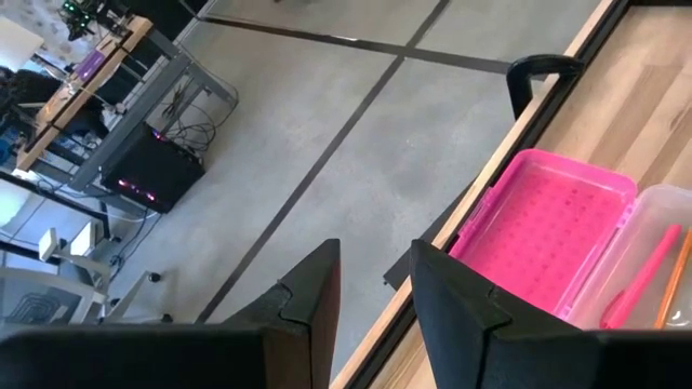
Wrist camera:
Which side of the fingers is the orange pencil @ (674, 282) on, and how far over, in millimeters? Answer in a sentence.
In the left-right direction, the orange pencil @ (674, 282) is displaced from the claw by 303 millimeters right.
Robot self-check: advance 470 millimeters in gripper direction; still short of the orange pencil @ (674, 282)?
Nope.
